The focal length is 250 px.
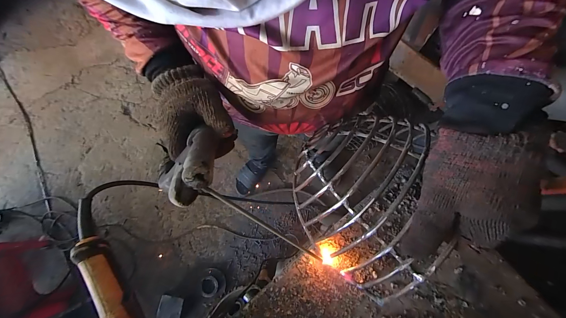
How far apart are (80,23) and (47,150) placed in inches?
30.51

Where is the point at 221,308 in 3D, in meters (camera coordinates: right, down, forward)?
(-0.243, 0.591, 0.982)

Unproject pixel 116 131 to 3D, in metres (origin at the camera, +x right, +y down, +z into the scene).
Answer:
(-0.871, -0.144, 1.293)

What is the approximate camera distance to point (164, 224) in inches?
46.98

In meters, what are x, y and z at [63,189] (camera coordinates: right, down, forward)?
(-1.092, 0.152, 1.232)

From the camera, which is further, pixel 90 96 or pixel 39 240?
pixel 90 96

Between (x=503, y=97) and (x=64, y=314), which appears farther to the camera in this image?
(x=64, y=314)

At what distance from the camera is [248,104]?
0.31m

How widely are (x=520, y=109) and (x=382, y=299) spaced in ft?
0.71

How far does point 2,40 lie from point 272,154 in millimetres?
1723

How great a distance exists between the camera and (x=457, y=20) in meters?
0.24

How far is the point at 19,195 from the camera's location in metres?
1.22

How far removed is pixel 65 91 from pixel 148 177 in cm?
70.8

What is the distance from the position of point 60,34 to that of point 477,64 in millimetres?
2012

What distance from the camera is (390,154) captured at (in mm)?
1214

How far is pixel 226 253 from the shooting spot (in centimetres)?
115.7

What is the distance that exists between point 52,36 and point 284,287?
1935mm

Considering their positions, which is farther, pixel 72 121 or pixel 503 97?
pixel 72 121

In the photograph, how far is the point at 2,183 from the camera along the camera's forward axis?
1.25 meters

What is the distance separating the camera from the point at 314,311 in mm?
293

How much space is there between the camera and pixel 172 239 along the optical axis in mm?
1188

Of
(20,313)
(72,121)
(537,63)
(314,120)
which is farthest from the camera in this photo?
(72,121)

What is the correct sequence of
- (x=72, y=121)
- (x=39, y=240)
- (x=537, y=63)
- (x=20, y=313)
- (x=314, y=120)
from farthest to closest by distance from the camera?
(x=72, y=121)
(x=39, y=240)
(x=20, y=313)
(x=314, y=120)
(x=537, y=63)
